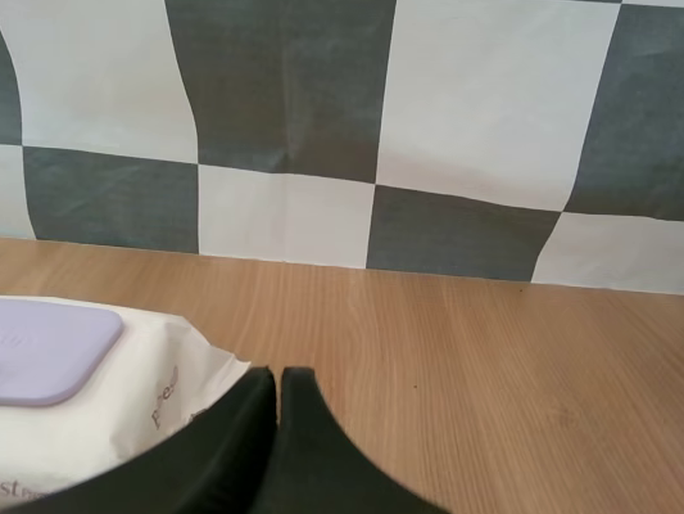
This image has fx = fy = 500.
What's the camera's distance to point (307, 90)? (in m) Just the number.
0.375
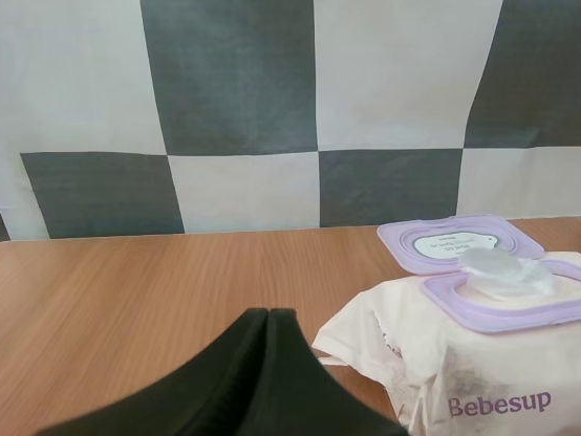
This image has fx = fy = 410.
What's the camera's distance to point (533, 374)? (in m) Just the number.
0.186
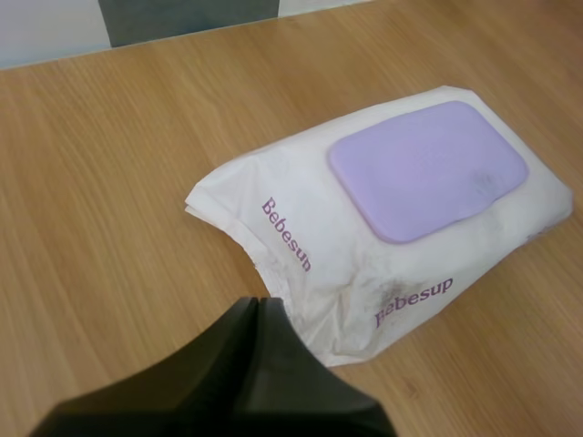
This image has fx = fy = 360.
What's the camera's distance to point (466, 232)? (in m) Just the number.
0.183
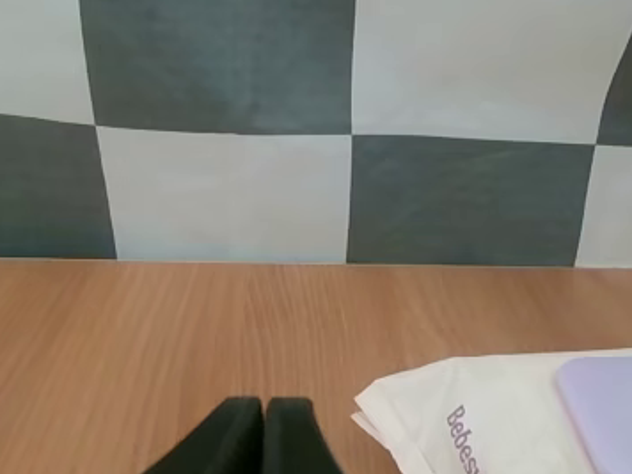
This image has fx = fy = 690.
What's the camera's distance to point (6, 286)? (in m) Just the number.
0.431
